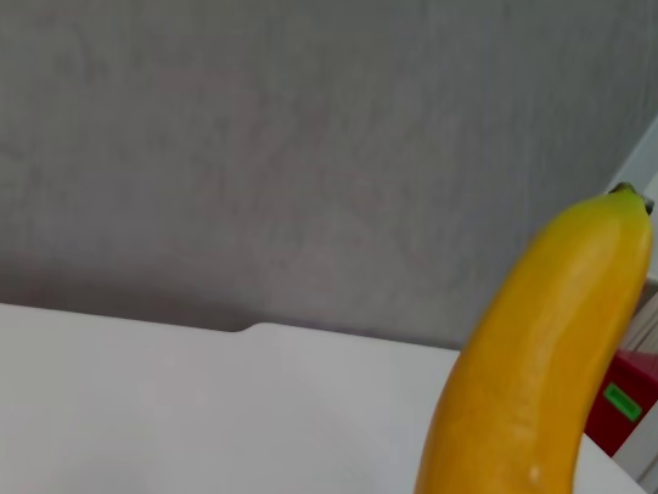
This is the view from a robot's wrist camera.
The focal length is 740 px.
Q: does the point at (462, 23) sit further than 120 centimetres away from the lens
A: Nope.
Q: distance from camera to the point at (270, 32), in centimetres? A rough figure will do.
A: 51 centimetres.
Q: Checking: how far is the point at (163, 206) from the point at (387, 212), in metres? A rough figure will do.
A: 0.21 metres.
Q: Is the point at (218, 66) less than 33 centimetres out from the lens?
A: Nope.
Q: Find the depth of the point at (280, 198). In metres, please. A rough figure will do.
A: 0.61 metres.
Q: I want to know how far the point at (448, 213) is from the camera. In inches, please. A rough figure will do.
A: 28 inches.
